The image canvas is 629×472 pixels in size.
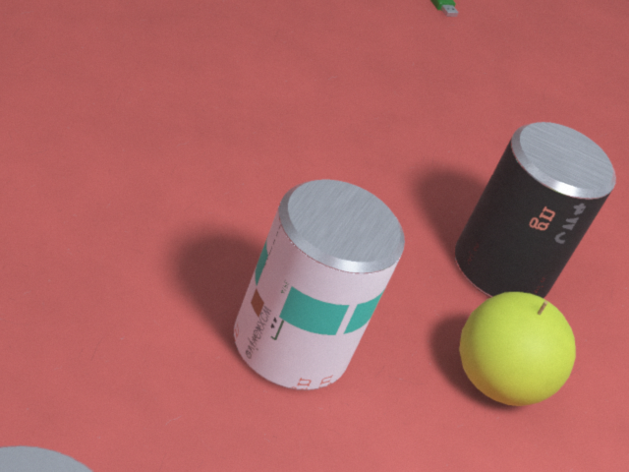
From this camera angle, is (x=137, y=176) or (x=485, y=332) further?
(x=137, y=176)

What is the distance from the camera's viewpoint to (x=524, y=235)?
777 millimetres

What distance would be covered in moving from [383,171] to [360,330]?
22.9cm

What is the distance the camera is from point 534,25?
1.126 meters

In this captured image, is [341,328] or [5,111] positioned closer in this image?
[341,328]

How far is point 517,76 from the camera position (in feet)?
3.437

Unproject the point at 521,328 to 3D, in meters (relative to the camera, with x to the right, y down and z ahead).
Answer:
(0.124, 0.056, 0.710)

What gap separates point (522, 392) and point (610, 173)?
0.535 ft

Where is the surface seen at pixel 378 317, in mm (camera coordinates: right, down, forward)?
(42, 53, 773)

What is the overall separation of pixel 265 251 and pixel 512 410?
200mm

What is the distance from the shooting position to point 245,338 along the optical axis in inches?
27.54

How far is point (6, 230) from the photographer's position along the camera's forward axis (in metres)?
0.730

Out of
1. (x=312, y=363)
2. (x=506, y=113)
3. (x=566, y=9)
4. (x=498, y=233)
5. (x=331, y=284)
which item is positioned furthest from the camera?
(x=566, y=9)

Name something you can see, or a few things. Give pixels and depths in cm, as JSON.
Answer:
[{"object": "can", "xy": [534, 210], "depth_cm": 76.3}]

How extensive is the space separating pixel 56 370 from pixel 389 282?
24.3 centimetres

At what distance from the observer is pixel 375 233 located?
25.93 inches

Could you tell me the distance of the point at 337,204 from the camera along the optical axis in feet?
2.190

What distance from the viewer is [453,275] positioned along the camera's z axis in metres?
0.825
